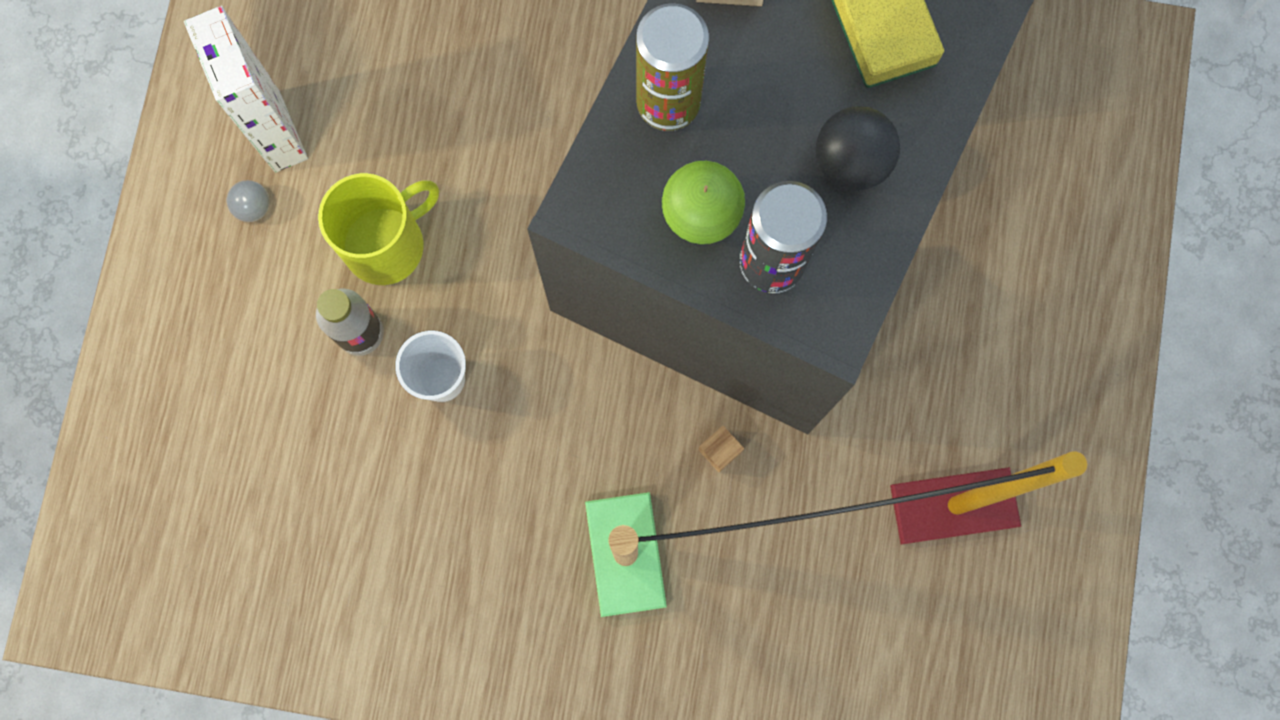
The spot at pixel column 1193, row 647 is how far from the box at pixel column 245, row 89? about 1.73 m
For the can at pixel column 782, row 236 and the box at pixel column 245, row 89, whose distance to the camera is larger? the box
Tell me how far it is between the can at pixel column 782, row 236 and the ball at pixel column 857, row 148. about 0.13 m
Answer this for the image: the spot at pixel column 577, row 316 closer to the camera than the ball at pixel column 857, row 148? no
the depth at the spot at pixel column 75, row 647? about 1.35 m
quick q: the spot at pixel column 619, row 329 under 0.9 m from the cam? no
